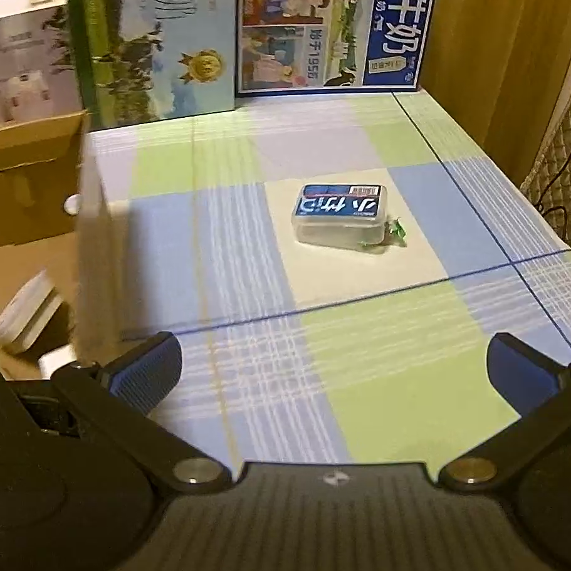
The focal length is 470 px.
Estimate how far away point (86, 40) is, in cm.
46.4
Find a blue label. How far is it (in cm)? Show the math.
Location: (321, 200)
Edge pixels: (299, 200), (379, 201)
Span in the image = sqrt((379 - 299)^2 + (201 - 200)^2) = 80 px
Actual span: about 7.6 cm
Distance from the camera = focal length * actual span / span in the image = 470 * 7.6 / 80 = 44.6 cm
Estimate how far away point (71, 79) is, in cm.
48.7
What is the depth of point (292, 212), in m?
0.475
